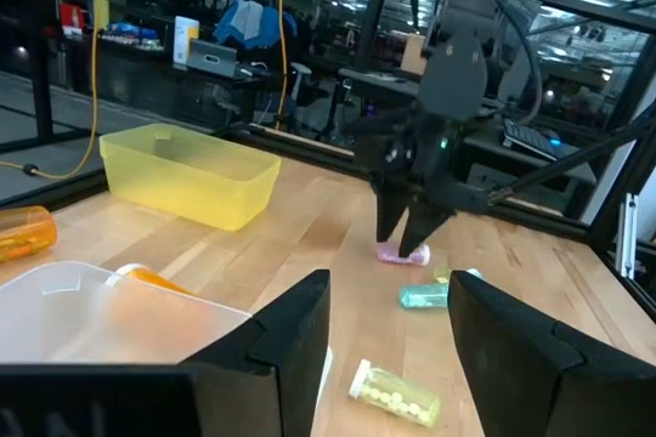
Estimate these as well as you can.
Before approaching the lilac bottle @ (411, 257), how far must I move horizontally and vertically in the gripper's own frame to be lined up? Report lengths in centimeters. You'd move 6.2 cm right and 16.2 cm down.
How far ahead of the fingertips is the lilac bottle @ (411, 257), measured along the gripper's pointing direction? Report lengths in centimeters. The lilac bottle @ (411, 257): 36.7 cm.
